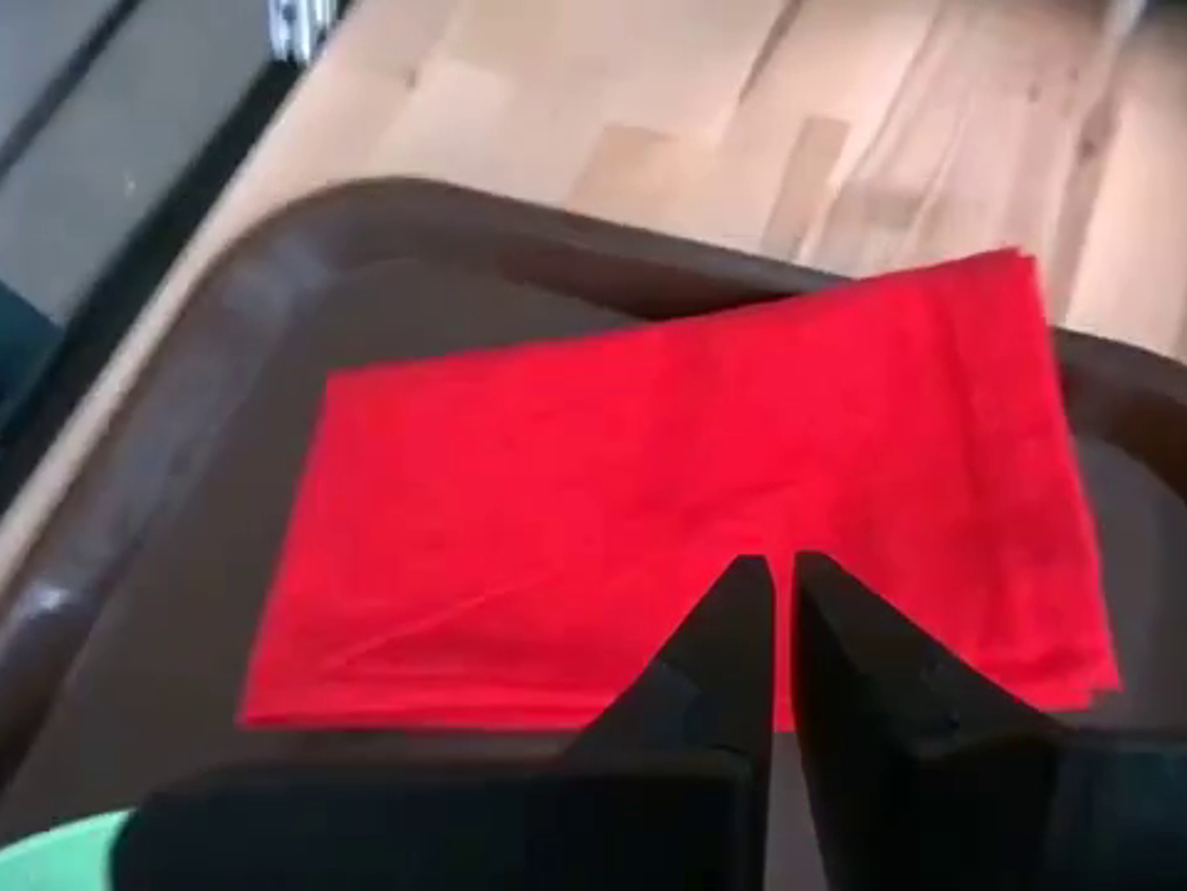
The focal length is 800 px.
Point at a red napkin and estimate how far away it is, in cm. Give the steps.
Position in the image: (547, 481)
Endpoints: (265, 617), (1074, 473)
Size in the image = sqrt((1074 - 265)^2 + (617 - 473)^2) = 822 px
Real size ≈ 23.4 cm
Distance = focal length * real size / size in the image = 800 * 23.4 / 822 = 22.8 cm
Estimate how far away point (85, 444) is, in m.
0.275
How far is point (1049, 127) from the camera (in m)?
0.276
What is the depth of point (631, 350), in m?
0.252
